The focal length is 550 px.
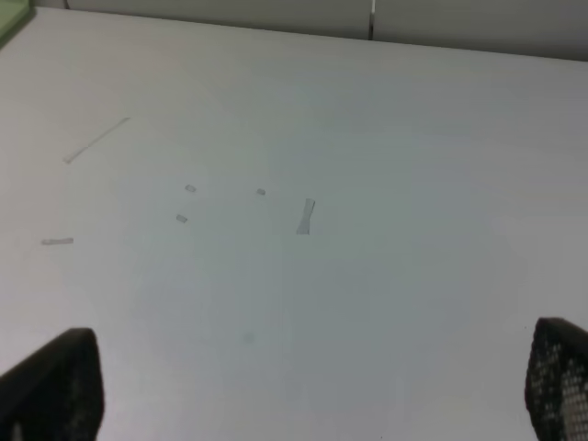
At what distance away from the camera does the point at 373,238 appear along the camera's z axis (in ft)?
1.53

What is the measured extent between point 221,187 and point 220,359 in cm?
17.3

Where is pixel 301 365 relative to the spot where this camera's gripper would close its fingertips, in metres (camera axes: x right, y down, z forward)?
(0.002, 0.070, 0.275)

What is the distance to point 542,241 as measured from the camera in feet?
1.50

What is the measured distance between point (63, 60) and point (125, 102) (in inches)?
4.88

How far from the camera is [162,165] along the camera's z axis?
535 millimetres

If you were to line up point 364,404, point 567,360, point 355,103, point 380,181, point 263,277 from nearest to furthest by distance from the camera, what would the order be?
point 567,360, point 364,404, point 263,277, point 380,181, point 355,103

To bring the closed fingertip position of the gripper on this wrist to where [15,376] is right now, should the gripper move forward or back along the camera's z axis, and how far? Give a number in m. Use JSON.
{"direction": "back", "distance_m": 0.025}

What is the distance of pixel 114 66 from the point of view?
2.125 feet

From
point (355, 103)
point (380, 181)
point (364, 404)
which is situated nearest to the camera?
point (364, 404)

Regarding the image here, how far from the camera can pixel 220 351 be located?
0.41 metres

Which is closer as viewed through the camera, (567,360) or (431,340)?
(567,360)

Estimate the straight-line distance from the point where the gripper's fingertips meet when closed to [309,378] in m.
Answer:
0.28

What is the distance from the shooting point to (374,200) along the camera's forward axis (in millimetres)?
494

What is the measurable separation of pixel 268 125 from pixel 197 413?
301 millimetres

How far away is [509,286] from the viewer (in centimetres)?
43.0

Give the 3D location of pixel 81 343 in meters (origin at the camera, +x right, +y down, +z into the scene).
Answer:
(-0.041, 0.023, 0.109)

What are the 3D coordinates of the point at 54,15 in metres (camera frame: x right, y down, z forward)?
(-0.310, -0.273, 0.731)

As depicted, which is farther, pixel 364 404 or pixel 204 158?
pixel 204 158

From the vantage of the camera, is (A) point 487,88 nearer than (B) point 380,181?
No

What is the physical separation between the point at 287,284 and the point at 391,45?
353mm

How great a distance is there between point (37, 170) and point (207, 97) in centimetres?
18.7

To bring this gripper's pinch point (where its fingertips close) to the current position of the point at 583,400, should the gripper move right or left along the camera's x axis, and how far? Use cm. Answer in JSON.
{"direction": "right", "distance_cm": 4.7}

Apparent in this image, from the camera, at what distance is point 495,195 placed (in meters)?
0.49

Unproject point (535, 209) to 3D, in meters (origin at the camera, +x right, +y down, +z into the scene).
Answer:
(0.209, -0.013, 0.480)

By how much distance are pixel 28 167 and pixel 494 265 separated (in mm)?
436

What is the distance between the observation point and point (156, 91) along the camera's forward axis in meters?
0.61
